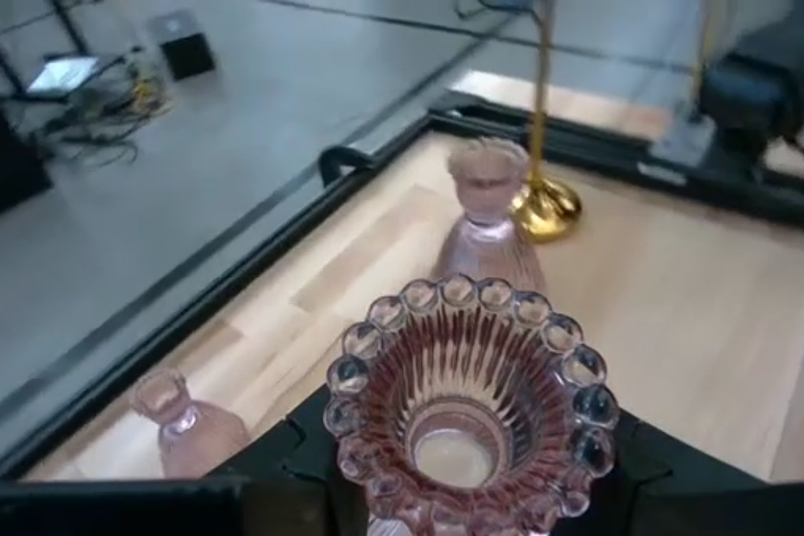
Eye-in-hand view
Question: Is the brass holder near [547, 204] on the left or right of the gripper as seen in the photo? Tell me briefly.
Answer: Right, judging by the image.

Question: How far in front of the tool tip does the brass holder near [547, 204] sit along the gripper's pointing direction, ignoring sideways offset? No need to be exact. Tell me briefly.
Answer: 23 centimetres or so.

